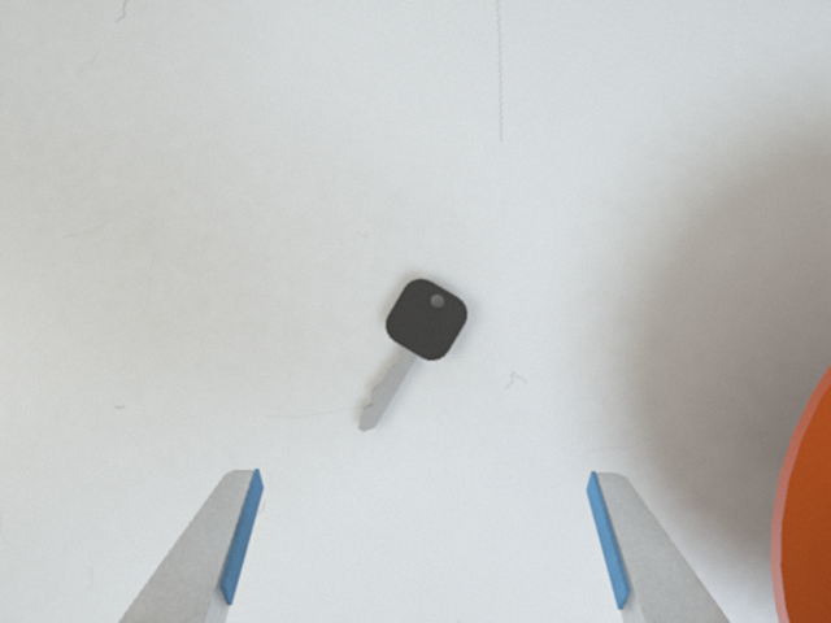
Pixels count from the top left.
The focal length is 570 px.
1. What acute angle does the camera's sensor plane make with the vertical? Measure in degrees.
84°
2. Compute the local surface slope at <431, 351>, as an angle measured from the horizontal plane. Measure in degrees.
0°
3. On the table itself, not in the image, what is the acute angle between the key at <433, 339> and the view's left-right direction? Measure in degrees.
60°
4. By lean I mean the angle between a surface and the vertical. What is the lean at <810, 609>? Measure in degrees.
45°
